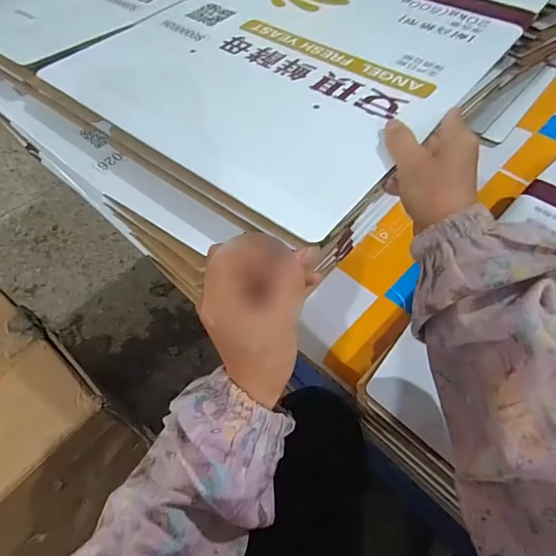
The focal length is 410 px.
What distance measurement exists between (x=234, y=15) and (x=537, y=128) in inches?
27.99

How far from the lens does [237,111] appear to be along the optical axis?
35.6 centimetres

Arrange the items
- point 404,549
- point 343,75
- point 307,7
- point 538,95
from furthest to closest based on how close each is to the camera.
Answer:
1. point 538,95
2. point 404,549
3. point 307,7
4. point 343,75

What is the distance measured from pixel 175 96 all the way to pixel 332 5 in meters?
0.238

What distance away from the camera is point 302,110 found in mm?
354

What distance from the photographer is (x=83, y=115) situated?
0.375 metres

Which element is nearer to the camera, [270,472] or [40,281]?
[270,472]

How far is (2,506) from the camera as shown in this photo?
1.502 ft

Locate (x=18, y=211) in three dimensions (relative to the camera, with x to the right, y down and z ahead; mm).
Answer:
(-809, -211, 1254)

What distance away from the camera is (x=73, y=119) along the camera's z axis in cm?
39.5

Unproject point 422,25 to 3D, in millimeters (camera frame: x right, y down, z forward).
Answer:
(160, -281, 443)

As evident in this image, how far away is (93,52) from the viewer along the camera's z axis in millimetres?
414

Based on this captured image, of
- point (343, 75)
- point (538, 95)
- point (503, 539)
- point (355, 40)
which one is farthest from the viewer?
point (538, 95)

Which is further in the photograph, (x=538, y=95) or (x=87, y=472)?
(x=538, y=95)

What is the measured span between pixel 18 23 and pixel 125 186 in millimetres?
281

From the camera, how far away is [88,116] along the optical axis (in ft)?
1.214

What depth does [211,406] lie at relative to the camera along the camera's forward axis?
0.974 ft

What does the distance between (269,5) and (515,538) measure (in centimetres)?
54.5

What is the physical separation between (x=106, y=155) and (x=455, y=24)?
39.6cm

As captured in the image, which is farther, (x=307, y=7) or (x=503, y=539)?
(x=307, y=7)

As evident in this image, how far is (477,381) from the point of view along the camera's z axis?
0.268 m

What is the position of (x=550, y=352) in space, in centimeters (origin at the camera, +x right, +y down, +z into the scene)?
(14.6, 3.9, 22.6)

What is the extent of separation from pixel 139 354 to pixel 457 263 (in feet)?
2.911
